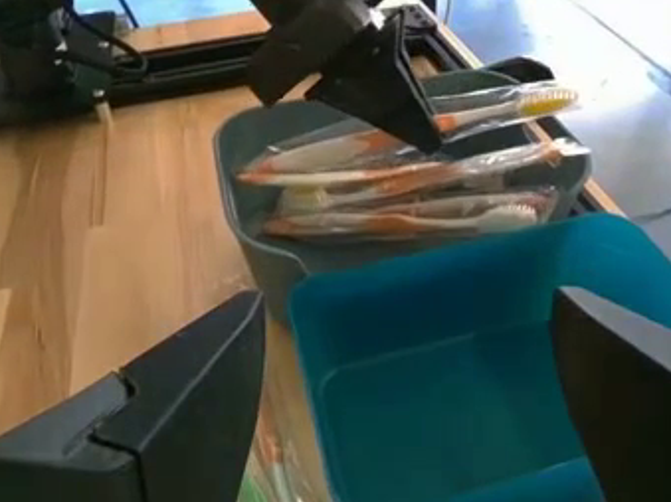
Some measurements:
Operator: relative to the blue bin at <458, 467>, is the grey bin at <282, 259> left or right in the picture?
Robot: left
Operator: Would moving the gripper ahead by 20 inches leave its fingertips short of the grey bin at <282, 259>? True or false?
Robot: False
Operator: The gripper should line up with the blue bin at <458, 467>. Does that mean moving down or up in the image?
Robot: down
